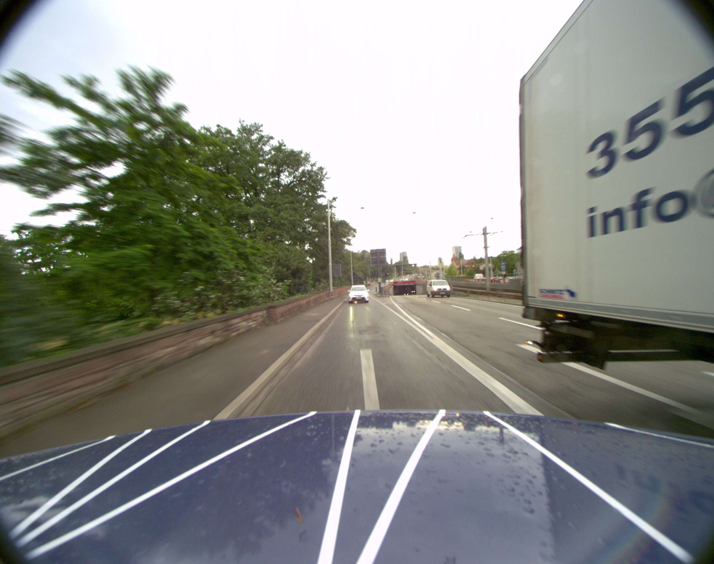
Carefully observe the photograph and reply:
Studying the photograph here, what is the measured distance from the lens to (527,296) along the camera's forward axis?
316 cm

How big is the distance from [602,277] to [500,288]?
1.63m

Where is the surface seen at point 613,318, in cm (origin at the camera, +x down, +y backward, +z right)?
(28, -207, 210)

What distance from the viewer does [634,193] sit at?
185 cm

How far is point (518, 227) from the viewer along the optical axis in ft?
10.7

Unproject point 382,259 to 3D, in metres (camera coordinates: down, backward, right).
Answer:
(-4.80, -47.95, 4.65)

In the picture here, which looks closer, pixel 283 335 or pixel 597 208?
pixel 597 208

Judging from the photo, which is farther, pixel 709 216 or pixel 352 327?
pixel 352 327

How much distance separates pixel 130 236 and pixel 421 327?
10.6 m

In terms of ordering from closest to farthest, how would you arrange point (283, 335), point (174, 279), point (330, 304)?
1. point (283, 335)
2. point (174, 279)
3. point (330, 304)

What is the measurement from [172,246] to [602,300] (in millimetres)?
10670

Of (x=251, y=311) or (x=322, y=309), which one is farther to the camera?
(x=322, y=309)

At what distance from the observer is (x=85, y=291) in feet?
20.8

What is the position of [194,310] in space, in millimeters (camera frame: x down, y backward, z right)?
(852, -8430, -5504)

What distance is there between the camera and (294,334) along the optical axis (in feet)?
27.2

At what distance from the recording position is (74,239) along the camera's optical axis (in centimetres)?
804

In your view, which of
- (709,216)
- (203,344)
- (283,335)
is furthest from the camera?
(283,335)

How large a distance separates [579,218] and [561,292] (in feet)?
2.43

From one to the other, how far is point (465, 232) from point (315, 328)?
28.6 meters

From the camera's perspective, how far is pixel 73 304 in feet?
20.7

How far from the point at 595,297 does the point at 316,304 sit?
1777 centimetres

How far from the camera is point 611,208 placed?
203 cm

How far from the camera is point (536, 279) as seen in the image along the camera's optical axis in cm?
299
